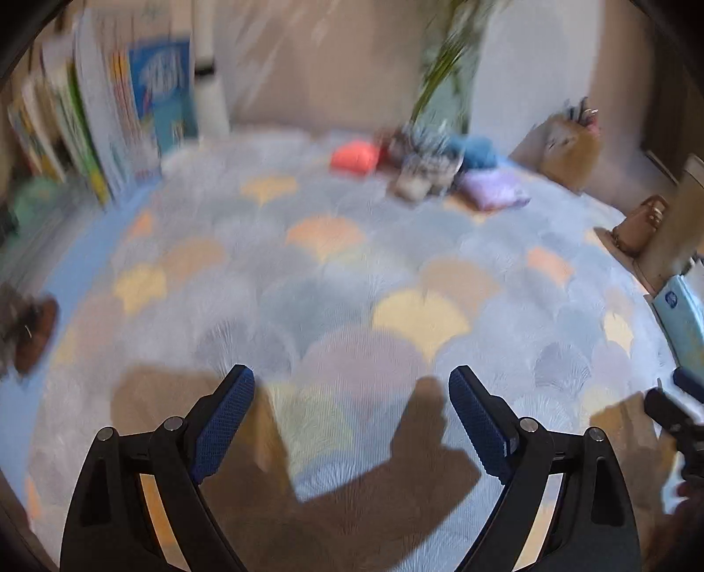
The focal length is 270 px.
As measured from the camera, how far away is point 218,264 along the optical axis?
16.2 centimetres

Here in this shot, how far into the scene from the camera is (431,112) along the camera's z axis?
282 mm

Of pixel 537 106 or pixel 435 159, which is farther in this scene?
pixel 537 106

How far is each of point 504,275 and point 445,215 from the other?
72 mm

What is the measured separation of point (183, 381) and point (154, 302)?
0.206 ft

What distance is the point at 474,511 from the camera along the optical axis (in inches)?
3.16

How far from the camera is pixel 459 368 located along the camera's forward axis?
0.340ft

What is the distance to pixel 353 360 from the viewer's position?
0.128 m

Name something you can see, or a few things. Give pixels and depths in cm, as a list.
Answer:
- coral pouch (355, 157): 23.5 cm
- lilac pouch (493, 190): 21.0 cm
- tablecloth (335, 273): 16.2 cm
- plant (440, 75): 24.0 cm

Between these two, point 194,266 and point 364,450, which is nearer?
point 364,450

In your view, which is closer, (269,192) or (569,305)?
(569,305)

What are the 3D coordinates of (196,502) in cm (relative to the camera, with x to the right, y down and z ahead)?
(-3.4, 4.7, 4.0)

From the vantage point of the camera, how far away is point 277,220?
0.194m

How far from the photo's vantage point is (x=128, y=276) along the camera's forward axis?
152mm

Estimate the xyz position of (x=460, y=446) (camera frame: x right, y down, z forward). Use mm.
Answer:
(50, 69, 101)

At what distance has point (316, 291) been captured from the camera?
153mm

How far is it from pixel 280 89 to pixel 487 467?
0.466m
